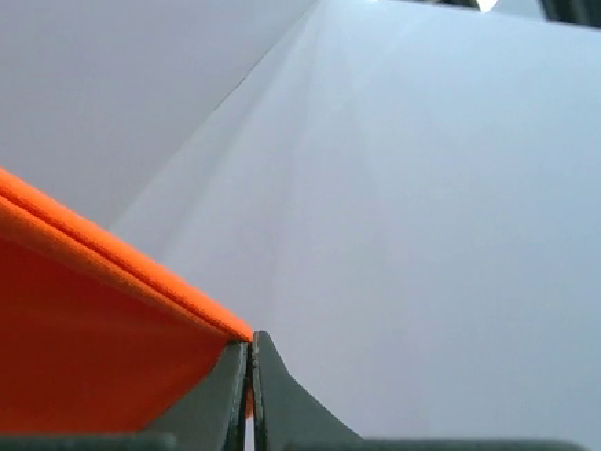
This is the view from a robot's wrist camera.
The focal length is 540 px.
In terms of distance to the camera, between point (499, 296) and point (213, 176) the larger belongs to point (213, 176).
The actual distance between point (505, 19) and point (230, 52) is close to 386 mm.
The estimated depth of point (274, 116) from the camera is 684 mm.
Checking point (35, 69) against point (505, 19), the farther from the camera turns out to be point (35, 69).
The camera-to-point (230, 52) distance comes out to 779 mm.
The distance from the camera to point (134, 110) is 757 mm.
